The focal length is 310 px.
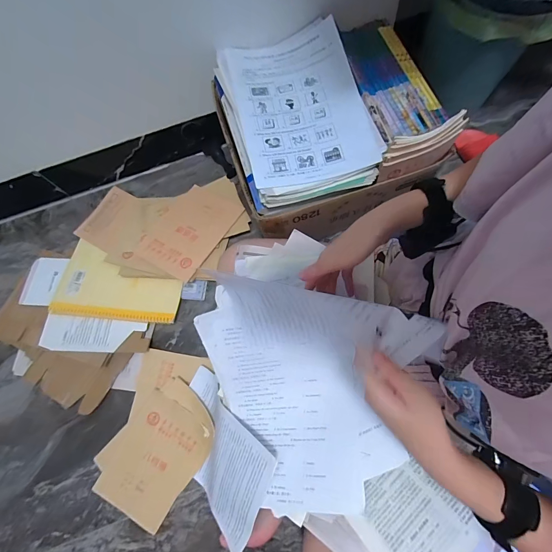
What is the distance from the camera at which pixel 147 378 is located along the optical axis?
621mm

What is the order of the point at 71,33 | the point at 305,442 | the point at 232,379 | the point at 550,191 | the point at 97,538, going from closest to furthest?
1. the point at 550,191
2. the point at 305,442
3. the point at 232,379
4. the point at 97,538
5. the point at 71,33

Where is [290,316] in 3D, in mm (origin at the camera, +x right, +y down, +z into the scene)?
(24, 63, 464)

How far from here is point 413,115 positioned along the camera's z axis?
518mm

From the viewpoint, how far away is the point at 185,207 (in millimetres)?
705

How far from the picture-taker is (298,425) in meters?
0.469

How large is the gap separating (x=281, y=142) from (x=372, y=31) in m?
0.299

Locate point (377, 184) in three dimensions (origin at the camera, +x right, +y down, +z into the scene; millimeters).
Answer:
(177, -155, 516)

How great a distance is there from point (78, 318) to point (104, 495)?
1.113 feet

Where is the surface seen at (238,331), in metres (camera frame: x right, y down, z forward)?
(-0.057, 0.089, 0.489)

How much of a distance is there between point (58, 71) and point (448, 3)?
32.28 inches

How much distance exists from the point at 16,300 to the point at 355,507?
0.765m

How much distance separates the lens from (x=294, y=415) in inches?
18.85

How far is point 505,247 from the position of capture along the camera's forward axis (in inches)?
9.32

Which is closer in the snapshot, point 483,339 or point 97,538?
point 483,339

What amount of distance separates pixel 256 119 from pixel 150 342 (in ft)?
1.549

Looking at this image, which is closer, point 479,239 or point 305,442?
point 479,239

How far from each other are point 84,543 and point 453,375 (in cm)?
70.4

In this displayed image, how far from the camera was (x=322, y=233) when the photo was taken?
0.656m

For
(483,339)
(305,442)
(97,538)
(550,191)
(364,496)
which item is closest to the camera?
(550,191)

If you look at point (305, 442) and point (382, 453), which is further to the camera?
point (305, 442)

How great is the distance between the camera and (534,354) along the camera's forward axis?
208 millimetres

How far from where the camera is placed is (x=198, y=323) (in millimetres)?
506
